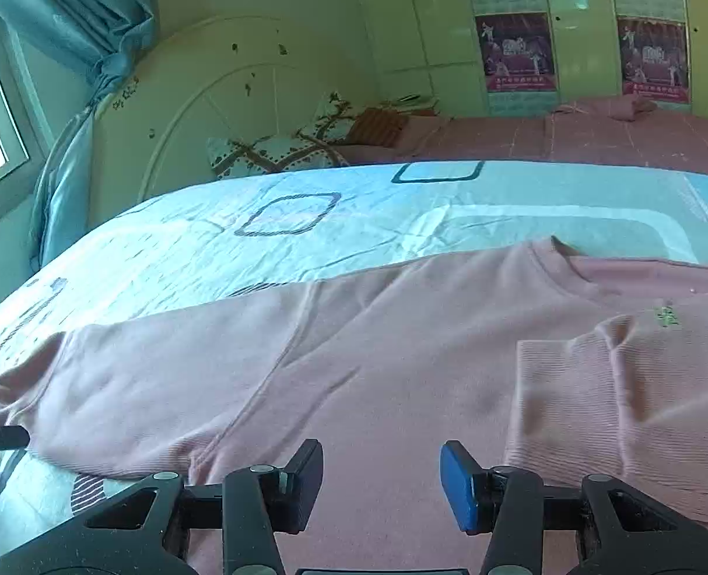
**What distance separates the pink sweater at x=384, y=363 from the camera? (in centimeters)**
25.3

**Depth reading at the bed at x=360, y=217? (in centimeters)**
44.5

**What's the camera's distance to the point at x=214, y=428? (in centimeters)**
23.7

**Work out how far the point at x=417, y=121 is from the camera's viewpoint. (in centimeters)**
181.7

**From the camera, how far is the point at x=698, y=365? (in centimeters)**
17.4

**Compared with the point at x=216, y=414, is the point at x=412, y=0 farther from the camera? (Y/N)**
Y

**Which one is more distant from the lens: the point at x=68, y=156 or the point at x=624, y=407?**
point at x=68, y=156

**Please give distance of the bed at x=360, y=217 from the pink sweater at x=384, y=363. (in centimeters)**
22.4

